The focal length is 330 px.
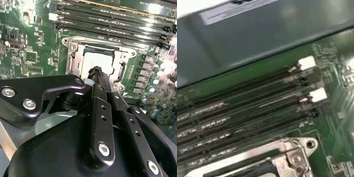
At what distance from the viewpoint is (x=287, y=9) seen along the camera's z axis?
0.136m

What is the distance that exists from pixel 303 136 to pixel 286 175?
0.094ft

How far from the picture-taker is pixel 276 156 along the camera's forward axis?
210 mm

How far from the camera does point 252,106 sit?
21.6cm

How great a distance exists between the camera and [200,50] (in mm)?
147

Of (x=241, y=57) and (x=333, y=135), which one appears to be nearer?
(x=241, y=57)

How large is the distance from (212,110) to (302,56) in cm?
6.9

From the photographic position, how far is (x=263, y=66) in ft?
0.718

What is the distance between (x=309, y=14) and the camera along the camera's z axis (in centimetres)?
15.6

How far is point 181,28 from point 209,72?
3.78 inches

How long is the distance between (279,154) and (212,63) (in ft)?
0.243

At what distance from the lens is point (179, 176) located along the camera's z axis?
212 mm

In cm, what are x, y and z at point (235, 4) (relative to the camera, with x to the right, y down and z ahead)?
(-1.0, -2.7, 10.8)

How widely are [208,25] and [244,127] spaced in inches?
4.26

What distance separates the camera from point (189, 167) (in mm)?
213

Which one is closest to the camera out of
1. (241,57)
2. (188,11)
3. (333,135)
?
(188,11)

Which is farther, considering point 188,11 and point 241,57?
point 241,57

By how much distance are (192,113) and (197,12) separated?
0.150m

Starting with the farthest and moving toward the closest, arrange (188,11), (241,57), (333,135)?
(333,135) → (241,57) → (188,11)

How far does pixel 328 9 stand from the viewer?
0.161 m

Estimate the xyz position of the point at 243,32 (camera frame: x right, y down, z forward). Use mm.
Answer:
(-10, -24, 144)

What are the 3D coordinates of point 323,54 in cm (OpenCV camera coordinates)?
(3.8, -2.2, 22.3)
